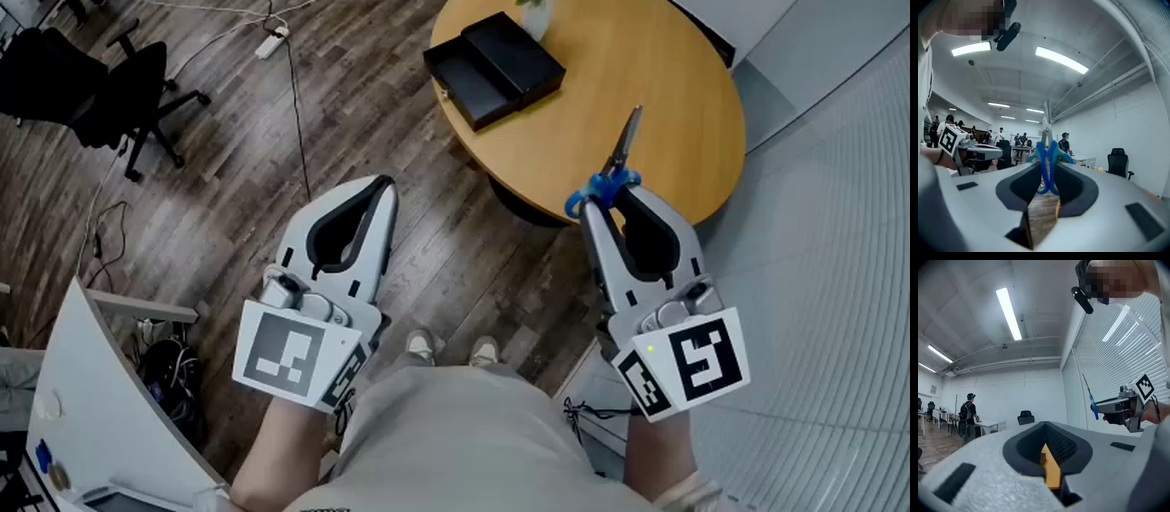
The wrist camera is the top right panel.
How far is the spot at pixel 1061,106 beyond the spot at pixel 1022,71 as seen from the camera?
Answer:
202cm
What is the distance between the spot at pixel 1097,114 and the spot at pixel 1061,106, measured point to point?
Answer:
257cm
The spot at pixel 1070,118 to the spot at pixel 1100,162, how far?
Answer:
287cm
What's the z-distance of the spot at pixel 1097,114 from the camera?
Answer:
242cm
